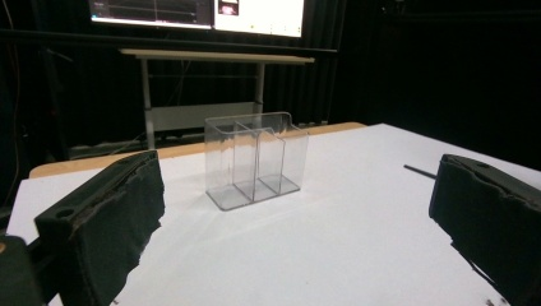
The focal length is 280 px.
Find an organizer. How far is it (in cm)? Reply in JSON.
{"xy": [255, 144], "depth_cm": 33.0}
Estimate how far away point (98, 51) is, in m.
1.80
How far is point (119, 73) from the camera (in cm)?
190.7
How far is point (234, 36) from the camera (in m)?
1.75
